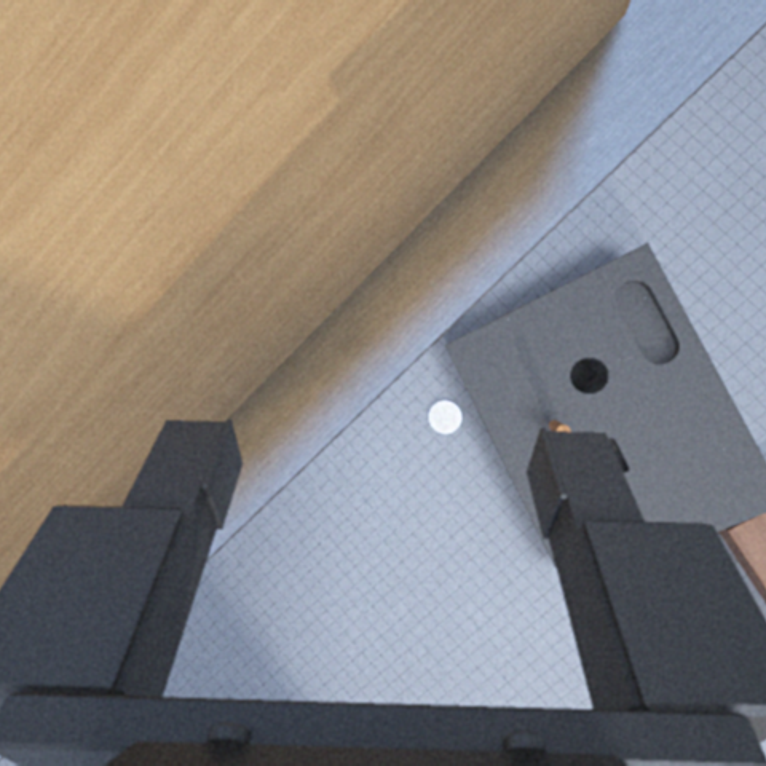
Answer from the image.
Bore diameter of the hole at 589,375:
21 mm
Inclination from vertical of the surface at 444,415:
90 deg
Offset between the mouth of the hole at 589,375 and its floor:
32 mm
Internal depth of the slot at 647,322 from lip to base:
7 mm
